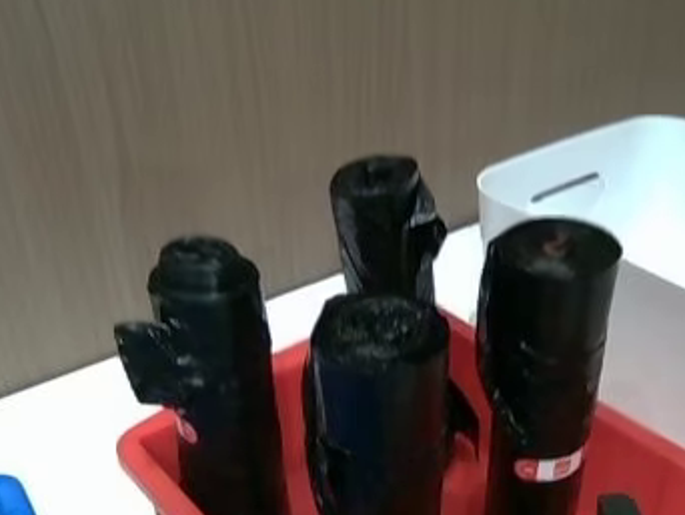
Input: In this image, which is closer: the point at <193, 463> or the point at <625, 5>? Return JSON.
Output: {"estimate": "point at <193, 463>"}
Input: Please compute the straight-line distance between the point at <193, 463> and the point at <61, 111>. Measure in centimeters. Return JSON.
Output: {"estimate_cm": 22.5}
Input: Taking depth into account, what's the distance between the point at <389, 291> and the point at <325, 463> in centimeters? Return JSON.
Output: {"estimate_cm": 11.2}
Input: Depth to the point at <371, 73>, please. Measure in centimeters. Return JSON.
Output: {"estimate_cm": 54.8}
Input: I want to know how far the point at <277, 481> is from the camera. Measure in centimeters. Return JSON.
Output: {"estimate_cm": 33.5}
